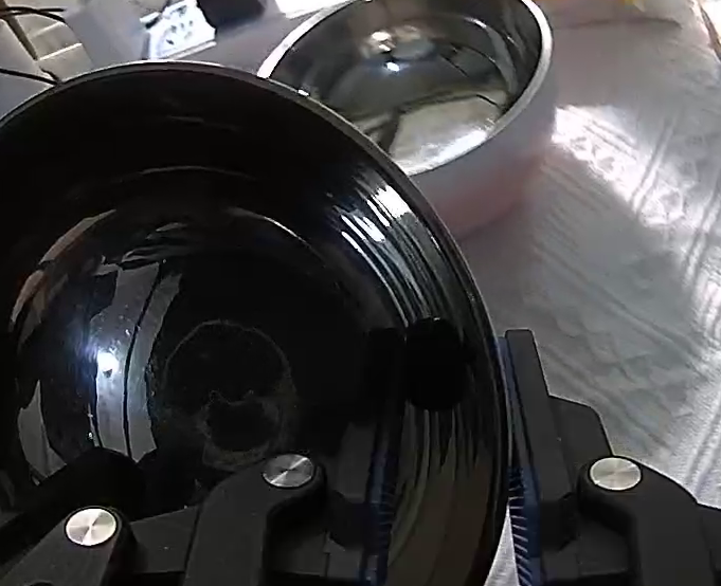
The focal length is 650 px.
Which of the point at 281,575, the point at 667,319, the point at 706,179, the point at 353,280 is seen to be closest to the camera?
the point at 281,575

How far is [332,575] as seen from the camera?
72mm

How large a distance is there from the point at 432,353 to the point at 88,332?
0.270 feet

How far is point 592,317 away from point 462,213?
0.202ft

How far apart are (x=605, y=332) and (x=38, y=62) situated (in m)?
0.47

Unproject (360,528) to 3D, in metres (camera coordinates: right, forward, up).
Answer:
(-0.001, 0.078, -0.029)

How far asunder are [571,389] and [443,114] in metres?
0.12

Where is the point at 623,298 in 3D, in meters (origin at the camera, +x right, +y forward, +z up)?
(0.096, 0.226, -0.004)

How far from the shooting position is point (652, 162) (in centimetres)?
25.0

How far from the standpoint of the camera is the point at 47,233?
135 mm

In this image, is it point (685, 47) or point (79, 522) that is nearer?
point (79, 522)

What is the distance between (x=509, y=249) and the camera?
25.5cm

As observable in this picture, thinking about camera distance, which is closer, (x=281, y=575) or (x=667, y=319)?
(x=281, y=575)

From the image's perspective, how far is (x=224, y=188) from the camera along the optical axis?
13.7 centimetres

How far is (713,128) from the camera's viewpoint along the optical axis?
0.810ft

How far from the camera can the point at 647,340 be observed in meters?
0.21

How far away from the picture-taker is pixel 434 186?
0.21 metres

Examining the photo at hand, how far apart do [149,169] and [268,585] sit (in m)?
0.10

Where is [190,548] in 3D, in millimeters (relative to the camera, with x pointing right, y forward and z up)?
(-21, 73, -31)

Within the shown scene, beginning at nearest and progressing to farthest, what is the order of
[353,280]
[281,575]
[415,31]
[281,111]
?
1. [281,575]
2. [281,111]
3. [353,280]
4. [415,31]

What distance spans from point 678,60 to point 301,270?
23.7cm

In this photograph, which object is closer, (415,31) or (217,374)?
(217,374)

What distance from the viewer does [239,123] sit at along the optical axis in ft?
0.40
